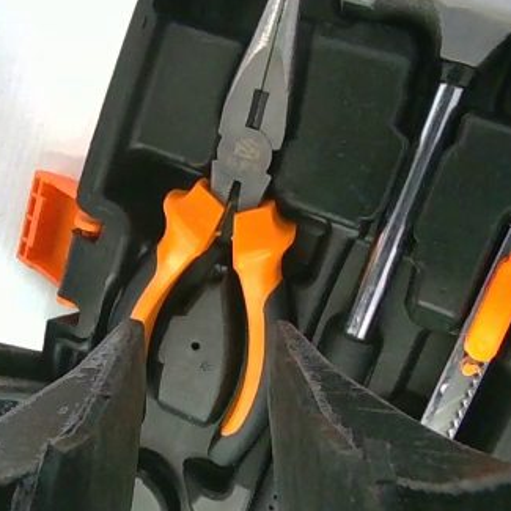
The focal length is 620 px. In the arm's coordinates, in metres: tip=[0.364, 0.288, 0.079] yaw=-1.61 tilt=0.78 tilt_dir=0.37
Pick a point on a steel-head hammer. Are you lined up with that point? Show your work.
Steel-head hammer: at (442, 120)
Going straight down, the gripper lands at: (251, 295)
Error right in the picture ≈ 0.051 m
Error up in the picture ≈ 0.051 m
Picture right, in the arm's axes = (cos(yaw), sin(yaw)) = (cos(-1.61), sin(-1.61)) = (-0.039, -0.999)
Picture up, in the arm's axes = (-sin(yaw), cos(yaw)) = (0.999, -0.039)
Move = error right × picture right + error up × picture up = 0.051 × (-0.039, -0.999) + 0.051 × (0.999, -0.039) = (0.049, -0.053) m
Goal = tip + move = (0.364, 0.288) + (0.049, -0.053) = (0.413, 0.235) m
Distance to move = √(0.049² + (-0.053)²) = 0.072 m
Lined up (within 0.02 m)? 0.072 ≥ 0.02, so no
